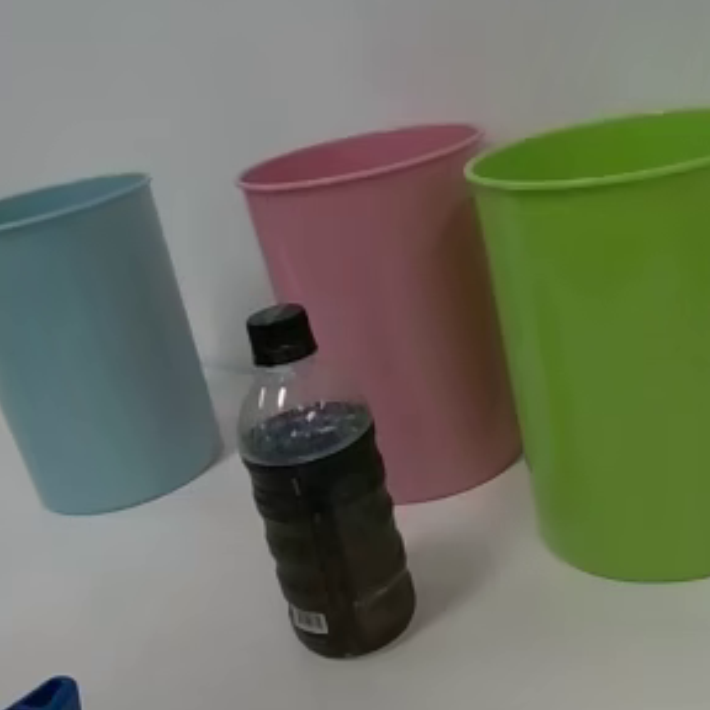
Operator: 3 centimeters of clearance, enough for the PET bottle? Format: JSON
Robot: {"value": false}
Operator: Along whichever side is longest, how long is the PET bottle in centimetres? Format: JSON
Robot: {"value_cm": 18}
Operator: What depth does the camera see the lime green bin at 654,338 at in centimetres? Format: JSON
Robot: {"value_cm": 46}
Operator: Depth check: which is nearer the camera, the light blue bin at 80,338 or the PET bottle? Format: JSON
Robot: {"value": "PET bottle"}
